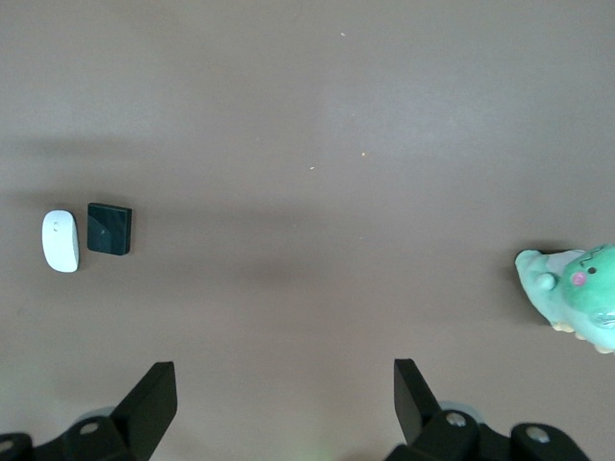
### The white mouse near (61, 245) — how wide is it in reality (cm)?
about 6.1 cm

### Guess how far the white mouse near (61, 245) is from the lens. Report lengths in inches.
about 25.4 in

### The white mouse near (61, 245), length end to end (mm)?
about 110 mm

